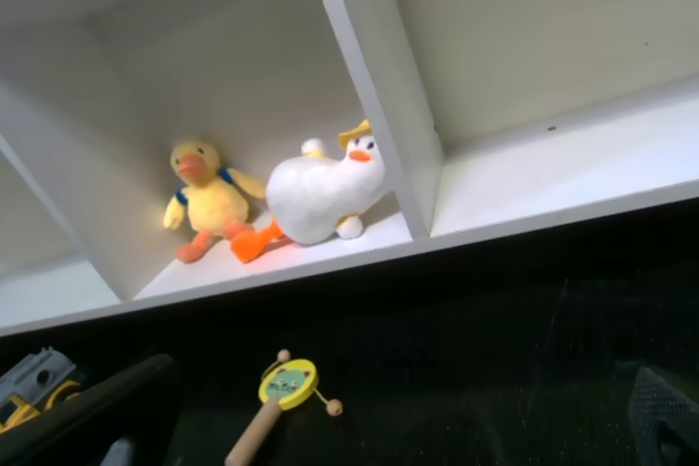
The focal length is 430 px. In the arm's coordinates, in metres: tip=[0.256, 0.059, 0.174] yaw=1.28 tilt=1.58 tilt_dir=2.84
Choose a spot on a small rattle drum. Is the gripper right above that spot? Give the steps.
Small rattle drum: pixel (290, 376)
Going straight down, the gripper lands: below the picture
Gap right in the picture ≈ -0.149 m
Gap up in the picture ≈ 0.191 m
Picture right, in the arm's axes = (cos(yaw), sin(yaw)) = (cos(1.28), sin(1.28)) = (0.287, 0.958)
Picture up, in the arm's axes = (-sin(yaw), cos(yaw)) = (-0.958, 0.287)
Move = gap right * picture right + gap up * picture up = -0.149 * (0.287, 0.958) + 0.191 * (-0.958, 0.287) = (-0.226, -0.088) m
Target = tip + move = (0.256, 0.059) + (-0.226, -0.088) = (0.030, -0.029) m
Length of the move = sqrt((-0.226)^2 + (-0.088)^2) = 0.243 m
Lined up (within 0.02 m)? 0.243 >= 0.02, so no
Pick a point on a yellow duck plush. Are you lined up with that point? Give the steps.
Yellow duck plush: pixel (216, 206)
Going straight down, the gripper lands: below the picture
Gap right in the picture ≈ -0.213 m
Gap up in the picture ≈ 0.346 m
Picture right, in the arm's axes = (cos(yaw), sin(yaw)) = (cos(1.28), sin(1.28)) = (0.287, 0.958)
Picture up, in the arm's axes = (-sin(yaw), cos(yaw)) = (-0.958, 0.287)
Move = gap right * picture right + gap up * picture up = -0.213 * (0.287, 0.958) + 0.346 * (-0.958, 0.287) = (-0.393, -0.105) m
Target = tip + move = (0.256, 0.059) + (-0.393, -0.105) = (-0.137, -0.046) m
Length of the move = sqrt((-0.393)^2 + (-0.105)^2) = 0.407 m
Lined up (within 0.02 m)? 0.407 >= 0.02, so no
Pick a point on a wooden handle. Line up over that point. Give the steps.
Wooden handle: pixel (250, 440)
Going straight down, the gripper lands: below the picture
Gap right in the picture ≈ -0.165 m
Gap up in the picture ≈ 0.128 m
Picture right, in the arm's axes = (cos(yaw), sin(yaw)) = (cos(1.28), sin(1.28)) = (0.287, 0.958)
Picture up, in the arm's axes = (-sin(yaw), cos(yaw)) = (-0.958, 0.287)
Move = gap right * picture right + gap up * picture up = -0.165 * (0.287, 0.958) + 0.128 * (-0.958, 0.287) = (-0.170, -0.121) m
Target = tip + move = (0.256, 0.059) + (-0.170, -0.121) = (0.086, -0.062) m
Length of the move = sqrt((-0.170)^2 + (-0.121)^2) = 0.209 m
Already lined up (within 0.02 m)? 0.209 >= 0.02, so no
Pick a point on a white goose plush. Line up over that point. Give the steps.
White goose plush: pixel (322, 189)
Going straight down, the gripper lands: below the picture
Gap right in the picture ≈ -0.068 m
Gap up in the picture ≈ 0.248 m
Picture right, in the arm's axes = (cos(yaw), sin(yaw)) = (cos(1.28), sin(1.28)) = (0.287, 0.958)
Picture up, in the arm's axes = (-sin(yaw), cos(yaw)) = (-0.958, 0.287)
Move = gap right * picture right + gap up * picture up = -0.068 * (0.287, 0.958) + 0.248 * (-0.958, 0.287) = (-0.257, 0.006) m
Target = tip + move = (0.256, 0.059) + (-0.257, 0.006) = (-0.001, 0.065) m
Length of the move = sqrt((-0.257)^2 + 0.006^2) = 0.257 m
Already lined up (within 0.02 m)? 0.257 >= 0.02, so no
